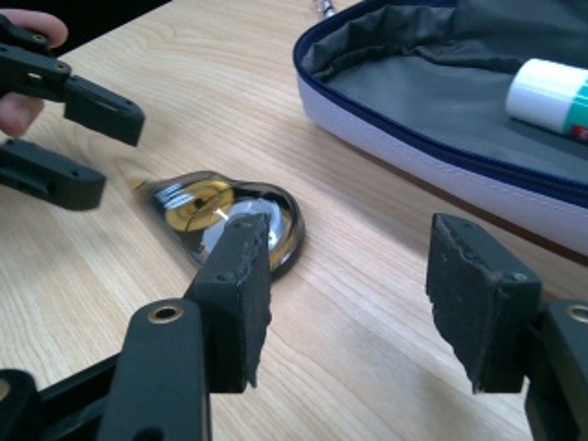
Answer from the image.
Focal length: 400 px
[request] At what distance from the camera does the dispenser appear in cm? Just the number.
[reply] 17.0
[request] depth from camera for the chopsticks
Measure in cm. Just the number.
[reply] Not in the image.
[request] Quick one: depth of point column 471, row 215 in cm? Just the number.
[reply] 15.6
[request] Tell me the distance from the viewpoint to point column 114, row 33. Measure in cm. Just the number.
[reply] 40.0
